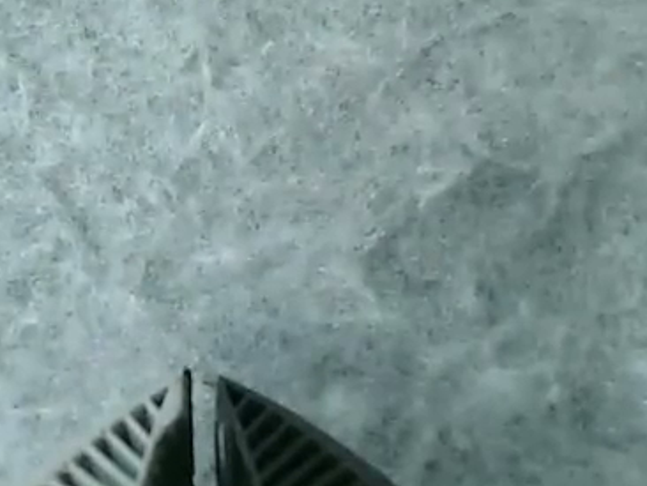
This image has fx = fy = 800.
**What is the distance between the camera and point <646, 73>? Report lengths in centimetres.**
about 17.5 cm

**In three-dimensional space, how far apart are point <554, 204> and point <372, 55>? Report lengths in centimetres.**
about 5.0 cm

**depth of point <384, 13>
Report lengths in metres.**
about 0.181 m

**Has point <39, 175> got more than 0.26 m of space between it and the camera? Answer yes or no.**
no

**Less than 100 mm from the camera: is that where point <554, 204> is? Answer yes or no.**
no

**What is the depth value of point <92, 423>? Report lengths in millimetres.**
about 148 mm

